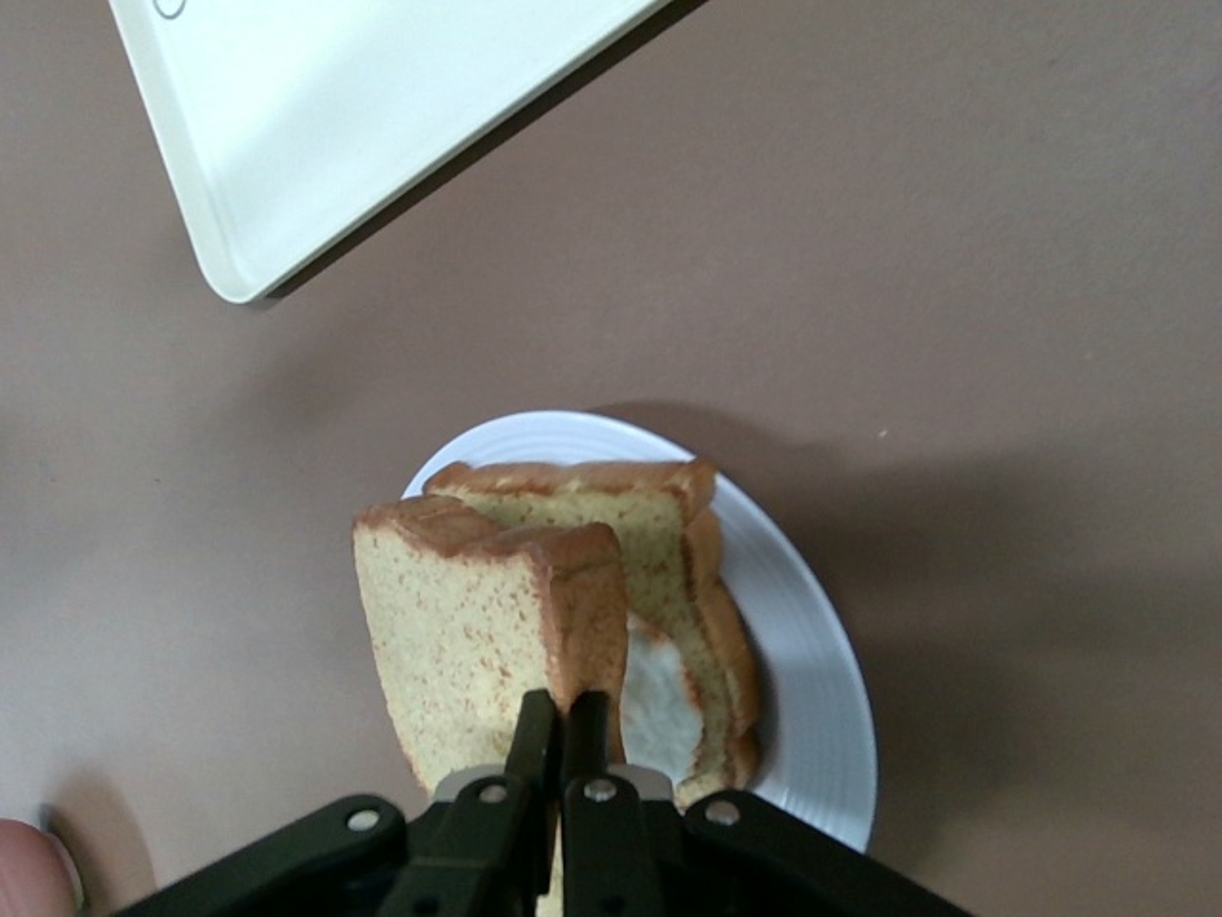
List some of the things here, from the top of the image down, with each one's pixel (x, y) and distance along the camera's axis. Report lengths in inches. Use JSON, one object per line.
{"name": "white tray", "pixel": [281, 127], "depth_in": 13.8}
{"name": "white plate", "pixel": [820, 751], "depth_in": 9.1}

